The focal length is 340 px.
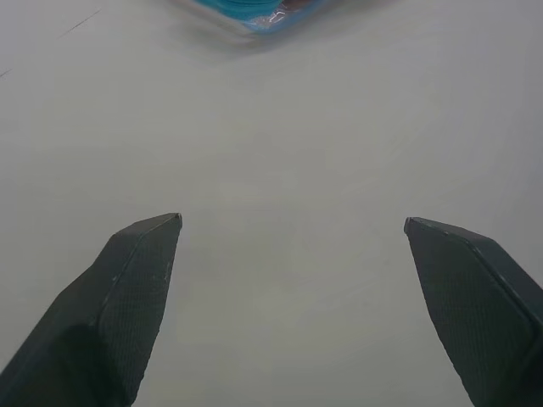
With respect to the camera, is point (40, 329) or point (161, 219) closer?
point (40, 329)

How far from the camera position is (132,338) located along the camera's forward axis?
67 mm

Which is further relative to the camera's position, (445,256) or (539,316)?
(445,256)

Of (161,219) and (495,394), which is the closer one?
(495,394)

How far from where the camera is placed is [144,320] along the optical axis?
7.2cm

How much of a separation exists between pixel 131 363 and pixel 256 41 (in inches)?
8.93

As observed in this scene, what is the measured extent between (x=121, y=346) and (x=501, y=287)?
0.237 feet

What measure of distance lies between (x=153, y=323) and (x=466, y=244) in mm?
72

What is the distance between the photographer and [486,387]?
0.065 meters

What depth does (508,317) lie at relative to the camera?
0.197ft

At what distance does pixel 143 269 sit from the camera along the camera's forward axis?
0.072 metres

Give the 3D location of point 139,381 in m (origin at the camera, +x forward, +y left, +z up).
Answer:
(0.069, 0.028, -0.037)

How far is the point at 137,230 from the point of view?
77mm

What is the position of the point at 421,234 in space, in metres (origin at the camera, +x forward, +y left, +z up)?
(0.092, -0.042, -0.008)

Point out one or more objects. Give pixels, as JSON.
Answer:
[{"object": "pouch", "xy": [255, 11]}]

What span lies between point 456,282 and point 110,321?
0.072m

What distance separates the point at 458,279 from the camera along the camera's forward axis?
0.074 m

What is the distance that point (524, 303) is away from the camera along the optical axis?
5.8 centimetres
